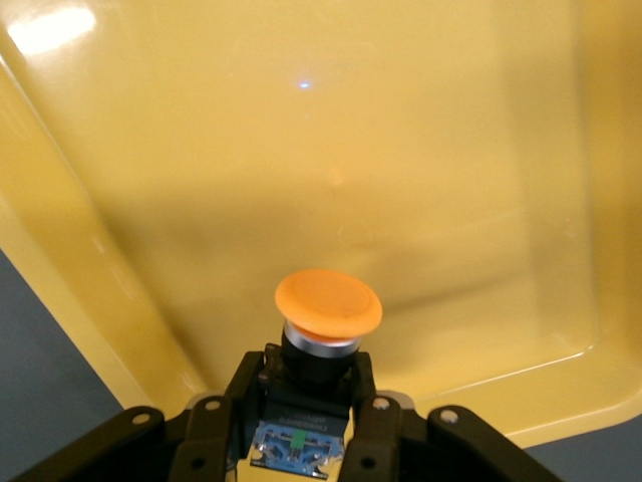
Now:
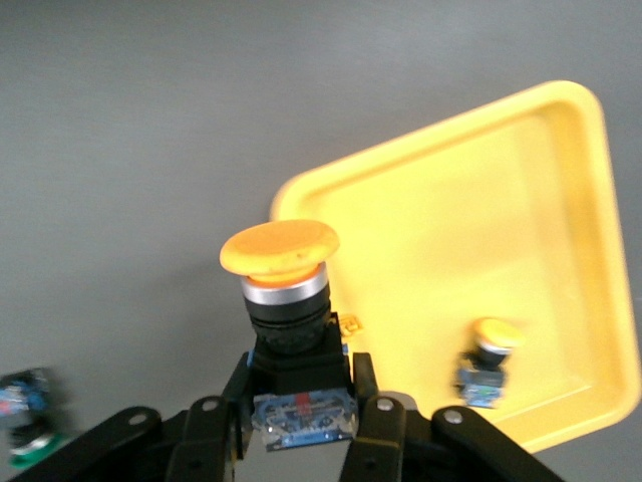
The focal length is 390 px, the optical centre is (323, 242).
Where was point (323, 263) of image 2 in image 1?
moved
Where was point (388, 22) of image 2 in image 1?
out of view
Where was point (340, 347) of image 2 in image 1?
moved
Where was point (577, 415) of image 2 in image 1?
[553, 403]
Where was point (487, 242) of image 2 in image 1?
[380, 28]
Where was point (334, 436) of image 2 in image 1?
moved
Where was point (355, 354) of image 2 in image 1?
moved
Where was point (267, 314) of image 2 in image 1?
moved
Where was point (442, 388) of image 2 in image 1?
hidden
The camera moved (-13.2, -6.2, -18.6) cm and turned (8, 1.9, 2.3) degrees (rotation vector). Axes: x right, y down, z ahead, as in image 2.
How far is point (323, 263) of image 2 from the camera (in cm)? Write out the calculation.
Match in image 1: it moved, so can't triangulate
Depth ~ 13.5 cm
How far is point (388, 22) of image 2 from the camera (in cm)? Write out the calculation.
Match in image 1: out of view, so can't triangulate
Depth ~ 29.5 cm
